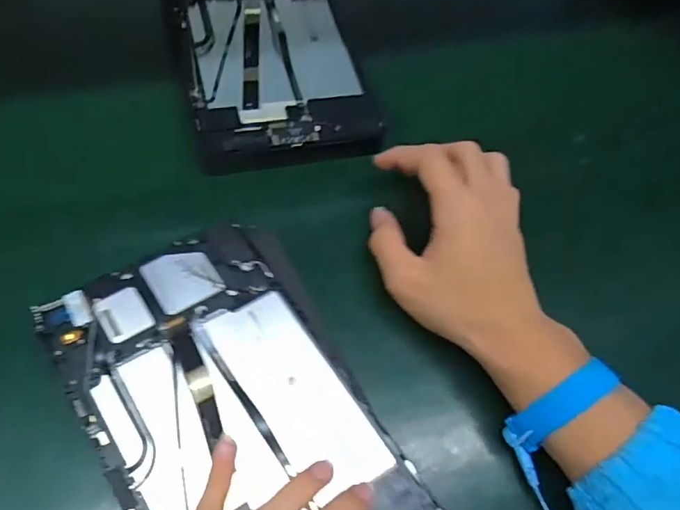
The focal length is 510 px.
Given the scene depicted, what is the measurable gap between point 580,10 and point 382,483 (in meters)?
0.64

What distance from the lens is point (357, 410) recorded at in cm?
30.5

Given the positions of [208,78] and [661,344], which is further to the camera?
[661,344]

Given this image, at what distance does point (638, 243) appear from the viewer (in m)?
0.81

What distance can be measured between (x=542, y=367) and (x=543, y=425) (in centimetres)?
3.4

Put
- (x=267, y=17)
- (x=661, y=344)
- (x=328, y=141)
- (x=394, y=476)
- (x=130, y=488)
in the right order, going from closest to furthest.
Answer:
(x=130, y=488)
(x=394, y=476)
(x=328, y=141)
(x=267, y=17)
(x=661, y=344)

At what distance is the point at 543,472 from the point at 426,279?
0.449 feet

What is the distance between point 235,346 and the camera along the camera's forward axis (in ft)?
1.01

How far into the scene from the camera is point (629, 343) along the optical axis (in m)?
0.81

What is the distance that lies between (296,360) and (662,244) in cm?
65.8

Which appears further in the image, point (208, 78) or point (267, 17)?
point (267, 17)

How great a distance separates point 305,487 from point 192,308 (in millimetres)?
132

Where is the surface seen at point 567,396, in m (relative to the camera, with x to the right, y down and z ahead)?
(0.126, 0.083, 0.310)

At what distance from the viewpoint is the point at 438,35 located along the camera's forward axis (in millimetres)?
789

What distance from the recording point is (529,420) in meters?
0.32

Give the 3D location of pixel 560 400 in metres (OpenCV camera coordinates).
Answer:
(0.123, 0.086, 0.311)

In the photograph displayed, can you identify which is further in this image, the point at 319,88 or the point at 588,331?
the point at 588,331

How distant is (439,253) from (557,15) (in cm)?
51.1

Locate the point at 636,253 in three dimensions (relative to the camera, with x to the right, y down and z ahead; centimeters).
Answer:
(40.4, 0.6, 80.8)

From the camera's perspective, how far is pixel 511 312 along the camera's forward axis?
32.9 cm

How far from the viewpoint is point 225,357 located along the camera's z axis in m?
0.30

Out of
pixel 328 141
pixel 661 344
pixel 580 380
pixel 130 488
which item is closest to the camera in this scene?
pixel 130 488

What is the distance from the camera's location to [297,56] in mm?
462
